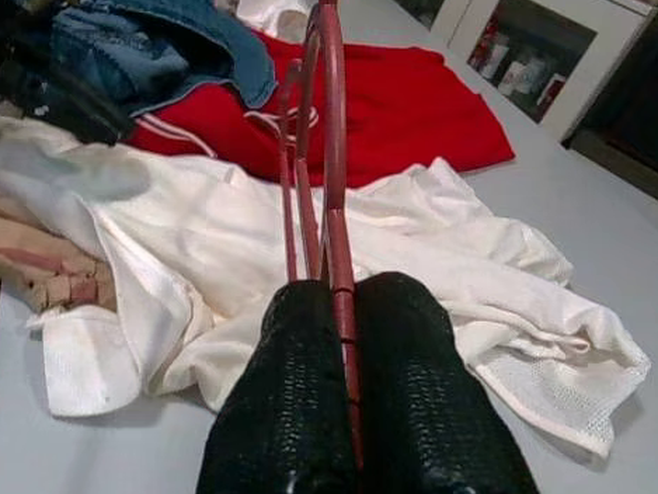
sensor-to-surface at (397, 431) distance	2.5 inches
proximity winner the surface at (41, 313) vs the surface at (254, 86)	the surface at (41, 313)
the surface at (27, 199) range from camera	12.1 inches
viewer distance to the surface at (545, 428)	13.4 inches
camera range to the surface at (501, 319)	15.4 inches
